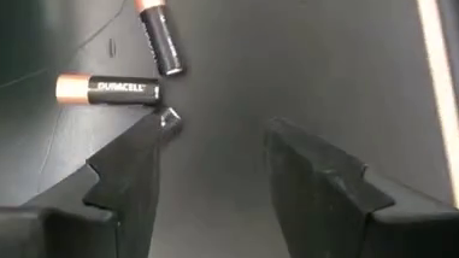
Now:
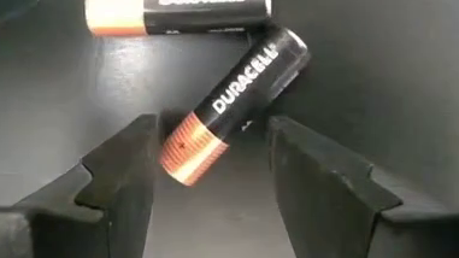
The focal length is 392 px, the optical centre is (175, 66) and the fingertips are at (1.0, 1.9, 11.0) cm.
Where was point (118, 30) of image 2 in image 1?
[73, 100]
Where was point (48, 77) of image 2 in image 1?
[25, 126]
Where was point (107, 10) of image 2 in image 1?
[68, 87]
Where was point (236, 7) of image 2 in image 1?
[140, 93]
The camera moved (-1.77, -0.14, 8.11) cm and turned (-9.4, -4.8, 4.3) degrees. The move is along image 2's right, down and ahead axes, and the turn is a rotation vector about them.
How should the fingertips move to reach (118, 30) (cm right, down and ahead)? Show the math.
In image 1: (73, 100)
Lens distortion: small, but there's too little parallax to triangulate reliably
Depth by eye: about 11.2 cm
Right of the camera = (x - centre x) * depth / focal length = (118 - 175) * 11.2 / 392 = -1.6 cm
Down from the camera = (y - centre y) * depth / focal length = (30 - 66) * 11.2 / 392 = -1.0 cm
Offset = (right, down, depth) - fingertips = (-1.6, -1.0, 11.2) - (1.0, 1.9, 11.0) = (-2.6, -2.9, 0.2) cm
If I closed now, would that point be between the fingertips? no
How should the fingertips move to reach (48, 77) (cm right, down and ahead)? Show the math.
In image 1: (25, 126)
Lens distortion: small, but there's too little parallax to triangulate reliably
Depth by eye: about 12.3 cm
Right of the camera = (x - centre x) * depth / focal length = (48 - 175) * 12.3 / 392 = -4.0 cm
Down from the camera = (y - centre y) * depth / focal length = (77 - 66) * 12.3 / 392 = 0.3 cm
Offset = (right, down, depth) - fingertips = (-4.0, 0.3, 12.3) - (1.0, 1.9, 11.0) = (-5.0, -1.6, 1.3) cm
If I closed now, would that point be between the fingertips? no
